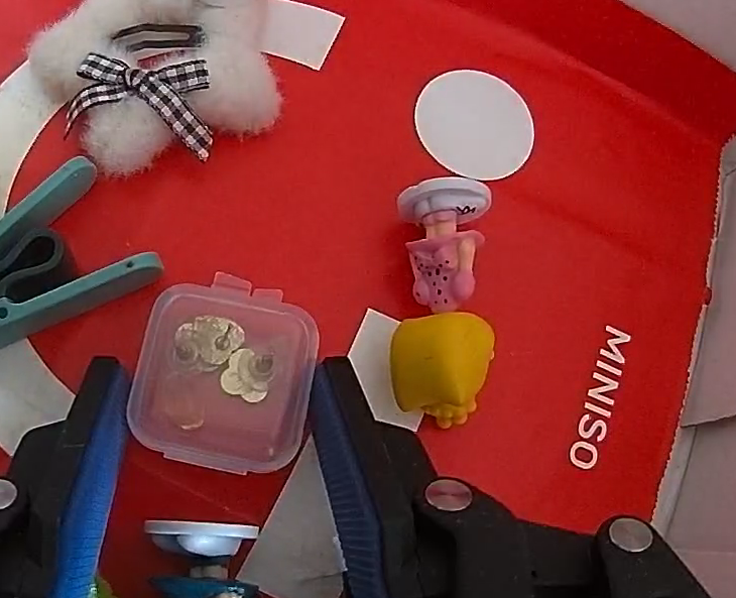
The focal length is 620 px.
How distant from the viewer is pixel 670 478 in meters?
0.138

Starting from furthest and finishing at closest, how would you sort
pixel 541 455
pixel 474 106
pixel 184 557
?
pixel 474 106 → pixel 541 455 → pixel 184 557

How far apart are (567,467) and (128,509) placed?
0.311 feet

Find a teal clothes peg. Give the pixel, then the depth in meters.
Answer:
(9, 286), 0.109 meters

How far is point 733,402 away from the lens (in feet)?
0.432

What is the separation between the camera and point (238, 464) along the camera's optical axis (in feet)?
0.371

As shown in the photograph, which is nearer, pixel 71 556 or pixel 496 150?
pixel 71 556

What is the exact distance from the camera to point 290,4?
15.5cm

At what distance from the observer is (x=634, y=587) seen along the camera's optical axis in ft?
0.229

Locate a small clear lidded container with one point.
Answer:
(226, 377)

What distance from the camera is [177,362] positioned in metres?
0.115

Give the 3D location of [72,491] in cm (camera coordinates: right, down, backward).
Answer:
(-3.9, 2.8, -7.7)

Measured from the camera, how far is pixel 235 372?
114 mm

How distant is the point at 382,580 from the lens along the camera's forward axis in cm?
7.5

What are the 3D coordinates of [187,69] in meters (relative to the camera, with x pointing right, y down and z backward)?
(-0.039, -0.051, -0.126)

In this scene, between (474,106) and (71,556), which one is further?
(474,106)

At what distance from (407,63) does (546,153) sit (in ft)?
0.143

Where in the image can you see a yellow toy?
(443,367)

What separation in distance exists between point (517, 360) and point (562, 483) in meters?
0.030

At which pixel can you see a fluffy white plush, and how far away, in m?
(165, 70), 0.126 m

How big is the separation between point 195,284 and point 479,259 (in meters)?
0.065
